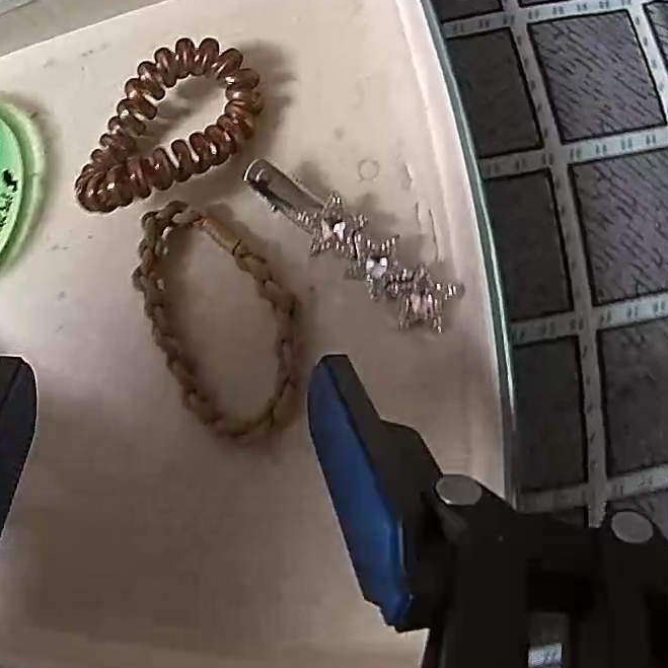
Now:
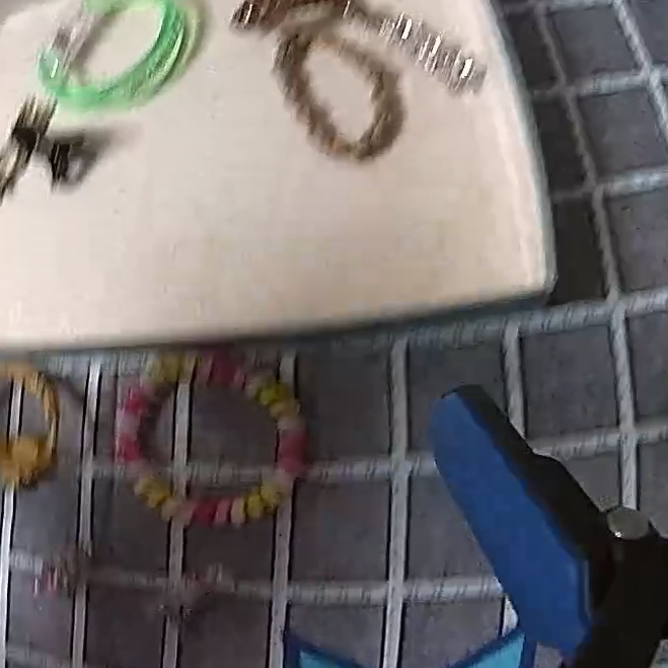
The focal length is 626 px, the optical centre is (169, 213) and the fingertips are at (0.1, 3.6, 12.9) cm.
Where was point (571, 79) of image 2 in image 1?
[599, 301]
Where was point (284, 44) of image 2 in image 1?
[154, 224]
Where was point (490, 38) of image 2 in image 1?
[473, 237]
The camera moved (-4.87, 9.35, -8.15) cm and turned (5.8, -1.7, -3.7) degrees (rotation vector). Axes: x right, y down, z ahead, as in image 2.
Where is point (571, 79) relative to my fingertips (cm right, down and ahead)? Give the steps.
In image 1: (599, 301)
Lens distortion: too large to triangulate
Depth ~ 20.2 cm
Right of the camera ~ 15.6 cm
Down from the camera ~ -5.2 cm
From the fingertips = (right, down, depth) - fingertips = (15.6, -5.2, 20.2) - (0.1, 3.6, 12.9) = (15.5, -8.8, 7.3) cm
Between the fingers? no
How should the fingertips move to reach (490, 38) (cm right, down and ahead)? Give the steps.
In image 1: (473, 237)
Lens distortion: too large to triangulate
Depth ~ 20.5 cm
Right of the camera ~ 12.0 cm
Down from the camera ~ -6.6 cm
From the fingertips = (right, down, depth) - fingertips = (12.0, -6.6, 20.5) - (0.1, 3.6, 12.9) = (11.9, -10.2, 7.6) cm
Between the fingers? no
